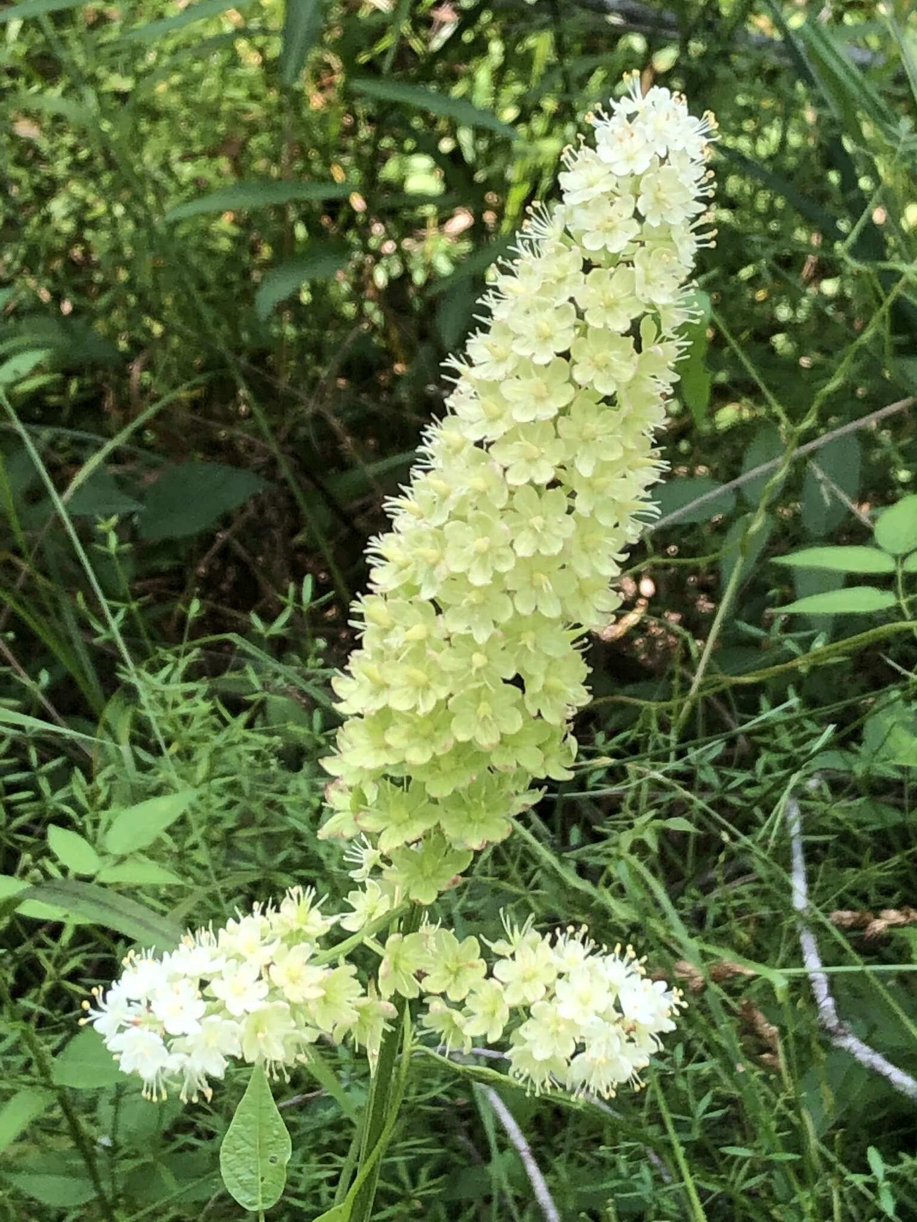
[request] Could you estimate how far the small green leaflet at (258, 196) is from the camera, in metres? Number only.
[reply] 0.492
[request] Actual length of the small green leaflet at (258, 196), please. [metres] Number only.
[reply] 0.055
